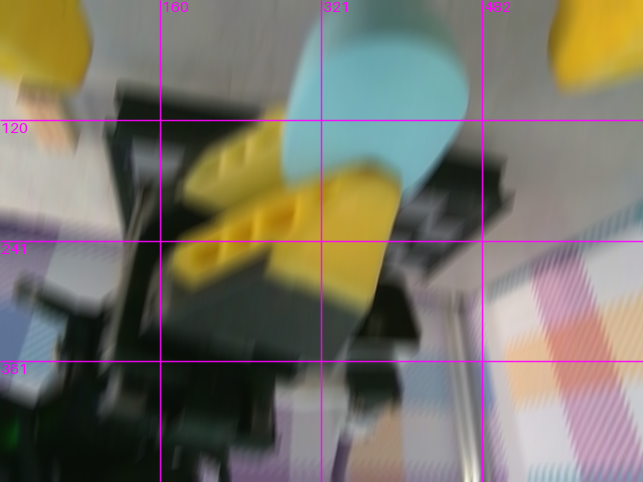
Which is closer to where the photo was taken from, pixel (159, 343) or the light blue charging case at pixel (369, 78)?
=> The light blue charging case at pixel (369, 78)
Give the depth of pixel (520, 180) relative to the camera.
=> 18.1 in
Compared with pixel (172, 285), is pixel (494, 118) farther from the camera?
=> Yes
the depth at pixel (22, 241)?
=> 23.9 in
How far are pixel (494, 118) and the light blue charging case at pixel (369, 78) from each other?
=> 12.6 in
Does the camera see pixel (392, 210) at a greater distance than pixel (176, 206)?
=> No
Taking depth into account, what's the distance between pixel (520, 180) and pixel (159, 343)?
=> 16.6 in
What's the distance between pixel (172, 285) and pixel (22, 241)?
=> 23.8 in
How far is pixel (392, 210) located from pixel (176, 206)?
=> 3.0 in
